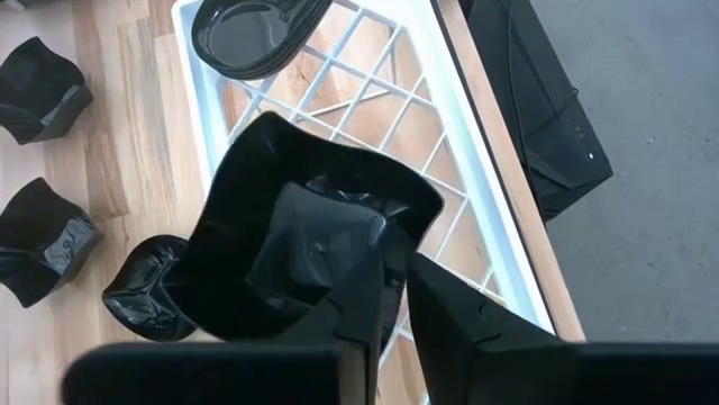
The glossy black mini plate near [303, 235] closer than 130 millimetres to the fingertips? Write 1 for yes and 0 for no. 1
